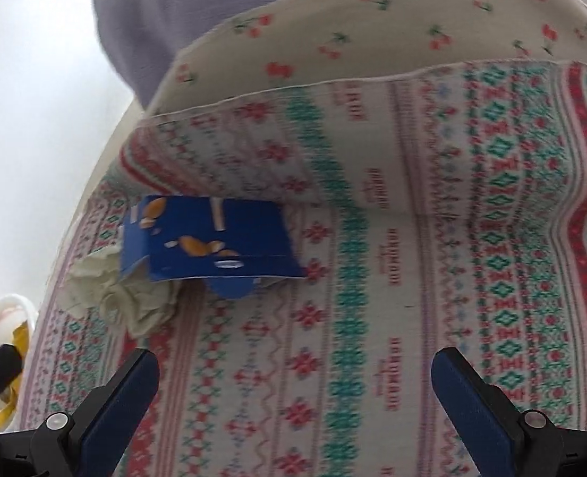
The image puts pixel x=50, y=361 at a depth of 213 mm.
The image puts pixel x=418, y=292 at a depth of 183 mm.
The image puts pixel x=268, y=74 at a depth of 166 mm.
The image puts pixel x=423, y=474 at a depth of 128 mm.
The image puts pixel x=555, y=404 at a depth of 124 mm.
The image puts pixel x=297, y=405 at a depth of 165 mm.
